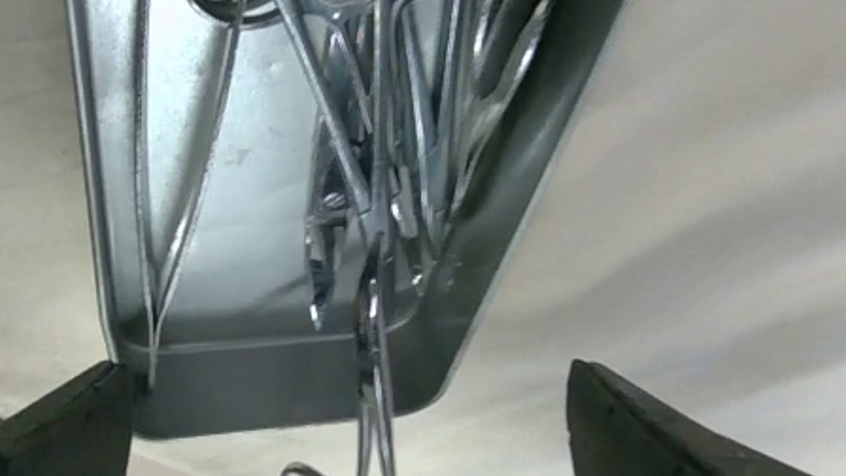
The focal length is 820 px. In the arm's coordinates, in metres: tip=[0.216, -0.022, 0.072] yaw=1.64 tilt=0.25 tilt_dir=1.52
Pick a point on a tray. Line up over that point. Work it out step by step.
Tray: at (253, 373)
Going straight down, the gripper lands at: (287, 167)
Offset right in the image ≈ -0.015 m
Offset up in the image ≈ -0.070 m
Image right, in the arm's axes = (cos(yaw), sin(yaw)) = (cos(1.64), sin(1.64)) = (-0.069, 0.998)
Image up, in the arm's axes = (-sin(yaw), cos(yaw)) = (-0.998, -0.069)
Move = offset right × image right + offset up × image up = -0.015 × (-0.069, 0.998) + (-0.070) × (-0.998, -0.069) = (0.071, -0.010) m
New position = tip + move = (0.216, -0.022) + (0.071, -0.010) = (0.287, -0.032) m
Length of the move = √(0.071² + (-0.010)²) = 0.072 m
Lined up already (within 0.02 m)? 0.072 ≥ 0.02, so no
